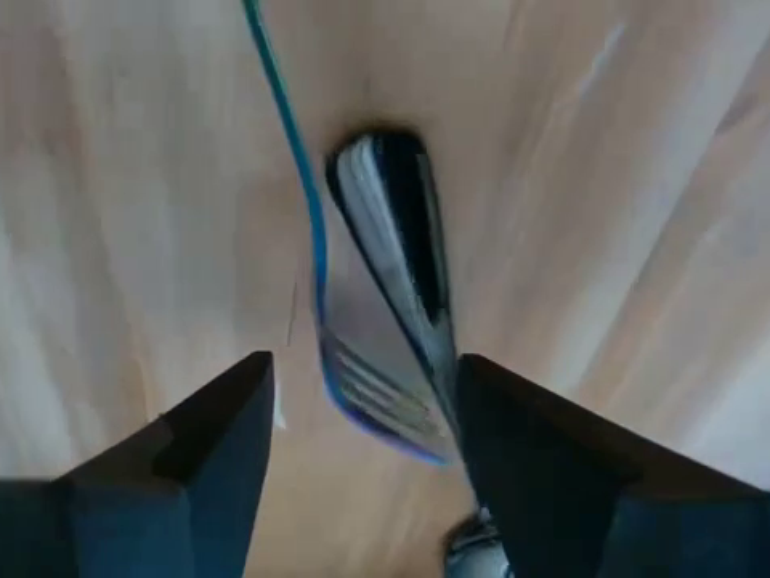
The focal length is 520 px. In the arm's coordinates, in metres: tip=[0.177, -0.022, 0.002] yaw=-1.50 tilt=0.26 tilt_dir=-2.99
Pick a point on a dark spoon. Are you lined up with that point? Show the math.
Dark spoon: at (395, 203)
Going straight down, the gripper lands at: (363, 327)
Error right in the picture ≈ 0.003 m
Error up in the picture ≈ 0.035 m
Picture right, in the arm's axes = (cos(yaw), sin(yaw)) = (cos(-1.50), sin(-1.50)) = (0.071, -0.997)
Picture up, in the arm's axes = (-sin(yaw), cos(yaw)) = (0.997, 0.071)
Move = error right · picture right + error up · picture up = 0.003 · (0.071, -0.997) + 0.035 · (0.997, 0.071) = (0.035, -0.001) m
Goal = tip + move = (0.177, -0.022) + (0.035, -0.001) = (0.212, -0.023) m
Distance to move = √(0.035² + (-0.001)²) = 0.035 m
Lined up (within 0.02 m)? 0.035 ≥ 0.02, so no
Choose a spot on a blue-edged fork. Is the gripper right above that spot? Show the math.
Blue-edged fork: at (361, 378)
Going straight down, the gripper lands at: (363, 327)
Error right in the picture ≈ 0.001 m
Error up in the picture ≈ -0.016 m
Picture right, in the arm's axes = (cos(yaw), sin(yaw)) = (cos(-1.50), sin(-1.50)) = (0.071, -0.997)
Picture up, in the arm's axes = (-sin(yaw), cos(yaw)) = (0.997, 0.071)
Move = error right · picture right + error up · picture up = 0.001 · (0.071, -0.997) + (-0.016) · (0.997, 0.071) = (-0.016, -0.002) m
Goal = tip + move = (0.177, -0.022) + (-0.016, -0.002) = (0.161, -0.024) m
Distance to move = √((-0.016)² + (-0.002)²) = 0.016 m
Lined up (within 0.02 m)? 0.016 < 0.02, so yes
